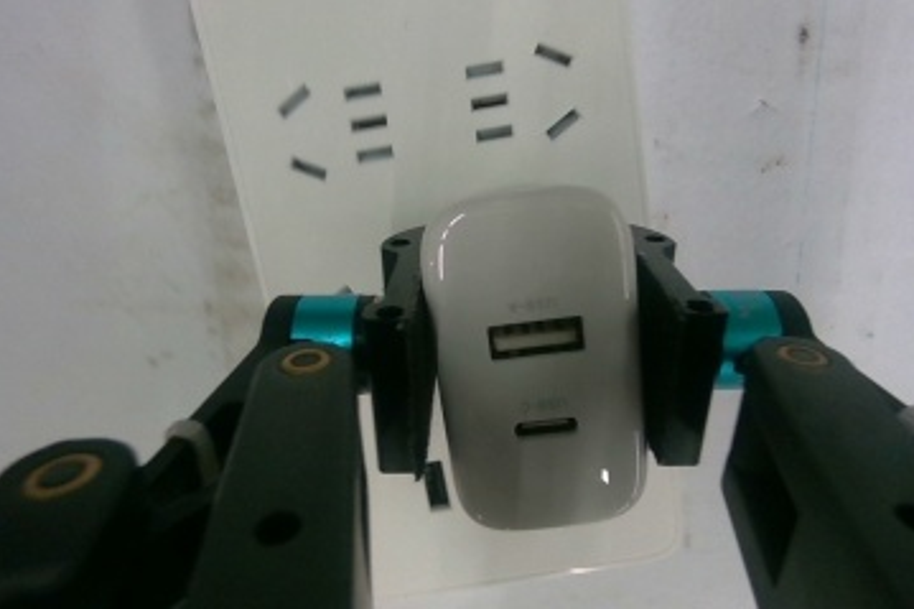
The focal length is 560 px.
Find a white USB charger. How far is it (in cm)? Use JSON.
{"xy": [541, 352], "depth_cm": 8.0}
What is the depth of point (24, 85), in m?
0.140
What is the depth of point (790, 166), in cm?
14.6
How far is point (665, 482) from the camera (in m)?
0.130
